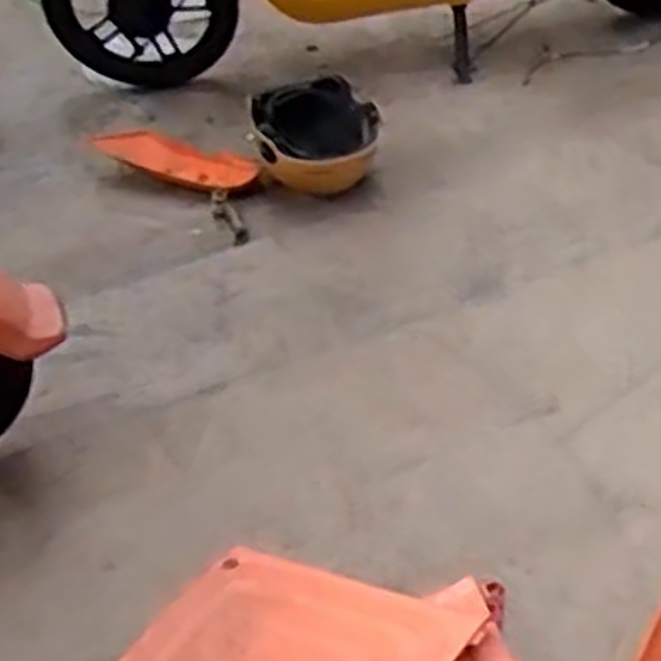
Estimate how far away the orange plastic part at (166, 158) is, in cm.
187.9
